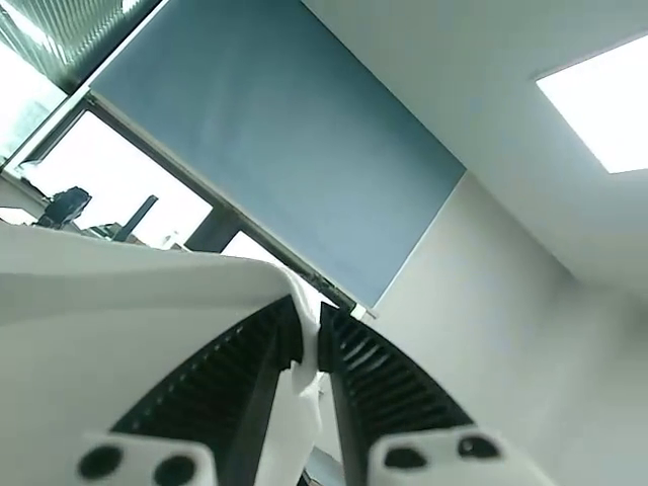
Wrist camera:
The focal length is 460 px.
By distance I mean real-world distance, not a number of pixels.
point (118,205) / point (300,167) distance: 0.97 m
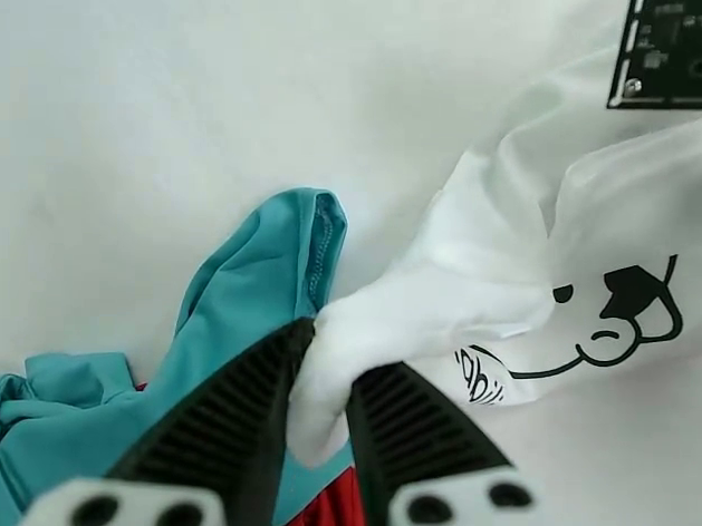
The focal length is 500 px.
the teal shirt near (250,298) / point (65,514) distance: 0.19 m
